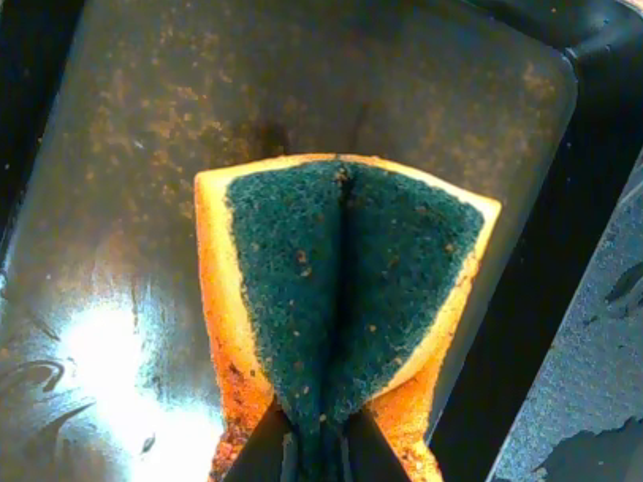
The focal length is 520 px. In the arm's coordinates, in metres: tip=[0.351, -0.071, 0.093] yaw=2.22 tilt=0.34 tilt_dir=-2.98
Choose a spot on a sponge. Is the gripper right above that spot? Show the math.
Sponge: at (341, 238)
Where the gripper would land: (310, 424)
Error right in the picture: about 0.005 m
Error up in the picture: about 0.034 m
Picture right, in the arm's axes = (cos(yaw), sin(yaw)) = (cos(2.22), sin(2.22)) = (-0.605, 0.797)
Picture up, in the arm's axes = (-sin(yaw), cos(yaw)) = (-0.797, -0.605)
Move = error right * picture right + error up * picture up = 0.005 * (-0.605, 0.797) + 0.034 * (-0.797, -0.605) = (-0.030, -0.017) m
New position = tip + move = (0.351, -0.071) + (-0.030, -0.017) = (0.321, -0.088) m
Distance to move = sqrt((-0.030)^2 + (-0.017)^2) = 0.034 m
Lined up (within 0.02 m)? 0.034 >= 0.02, so no
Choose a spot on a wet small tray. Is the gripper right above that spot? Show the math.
Wet small tray: at (176, 65)
Where the gripper would land: (310, 424)
Error right in the picture: about -0.032 m
Error up in the picture: about 0.079 m
Picture right, in the arm's axes = (cos(yaw), sin(yaw)) = (cos(2.22), sin(2.22)) = (-0.605, 0.797)
Picture up, in the arm's axes = (-sin(yaw), cos(yaw)) = (-0.797, -0.605)
Move = error right * picture right + error up * picture up = -0.032 * (-0.605, 0.797) + 0.079 * (-0.797, -0.605) = (-0.044, -0.073) m
New position = tip + move = (0.351, -0.071) + (-0.044, -0.073) = (0.307, -0.144) m
Distance to move = sqrt((-0.044)^2 + (-0.073)^2) = 0.085 m
Lined up (within 0.02 m)? 0.085 >= 0.02, so no
